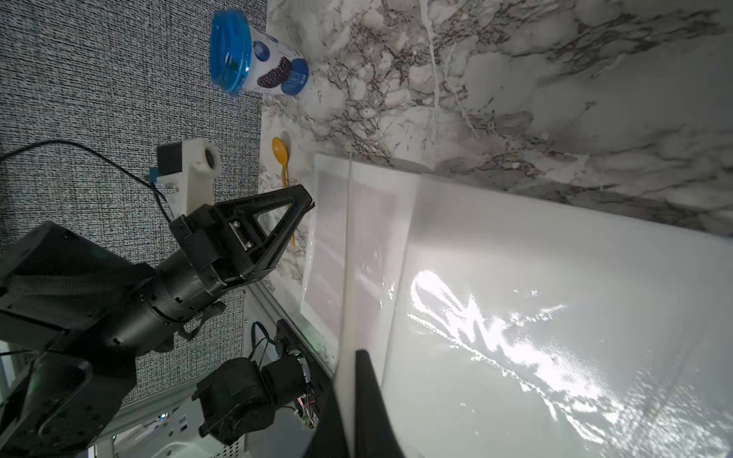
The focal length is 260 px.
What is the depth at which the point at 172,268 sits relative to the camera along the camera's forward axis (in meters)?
0.210

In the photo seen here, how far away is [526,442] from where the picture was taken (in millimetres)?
183

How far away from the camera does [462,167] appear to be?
0.217m

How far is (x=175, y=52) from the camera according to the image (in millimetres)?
461

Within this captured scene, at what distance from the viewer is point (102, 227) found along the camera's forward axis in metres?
0.464

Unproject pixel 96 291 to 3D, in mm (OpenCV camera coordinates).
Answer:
(-182, 45, 178)

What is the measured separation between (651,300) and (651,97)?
101mm

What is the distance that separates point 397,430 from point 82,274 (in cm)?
30.8

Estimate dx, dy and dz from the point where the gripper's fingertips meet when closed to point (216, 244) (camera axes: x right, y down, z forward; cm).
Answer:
(-10.9, -3.5, 10.3)

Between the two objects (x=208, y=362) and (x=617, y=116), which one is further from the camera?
(x=208, y=362)

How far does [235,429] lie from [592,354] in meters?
0.389

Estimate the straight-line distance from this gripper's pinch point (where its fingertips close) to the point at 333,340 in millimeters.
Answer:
285

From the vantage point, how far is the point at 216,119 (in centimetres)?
53.2

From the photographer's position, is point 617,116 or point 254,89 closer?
point 617,116

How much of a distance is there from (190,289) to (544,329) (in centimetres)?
26.4

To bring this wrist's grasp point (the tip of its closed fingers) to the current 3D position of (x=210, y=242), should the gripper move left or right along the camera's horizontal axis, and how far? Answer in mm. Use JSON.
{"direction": "left", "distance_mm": 110}

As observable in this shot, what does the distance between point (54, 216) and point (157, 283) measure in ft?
1.312

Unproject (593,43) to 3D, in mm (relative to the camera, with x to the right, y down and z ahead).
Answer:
(141, -99, 152)

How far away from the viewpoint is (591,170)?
156mm

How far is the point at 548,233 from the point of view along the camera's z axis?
166 mm

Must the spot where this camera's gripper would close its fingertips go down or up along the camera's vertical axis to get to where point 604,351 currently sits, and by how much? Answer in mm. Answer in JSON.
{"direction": "down", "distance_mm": 20}

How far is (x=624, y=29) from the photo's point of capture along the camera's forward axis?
0.142 metres

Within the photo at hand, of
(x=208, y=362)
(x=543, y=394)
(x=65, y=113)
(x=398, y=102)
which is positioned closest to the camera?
(x=543, y=394)

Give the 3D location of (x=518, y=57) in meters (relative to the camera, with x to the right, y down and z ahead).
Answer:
(0.115, -0.109, 0.181)

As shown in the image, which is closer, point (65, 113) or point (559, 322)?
point (559, 322)

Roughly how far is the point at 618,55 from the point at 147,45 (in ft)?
2.012

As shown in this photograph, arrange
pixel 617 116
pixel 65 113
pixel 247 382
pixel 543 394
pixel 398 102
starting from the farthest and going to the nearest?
pixel 65 113, pixel 247 382, pixel 398 102, pixel 543 394, pixel 617 116
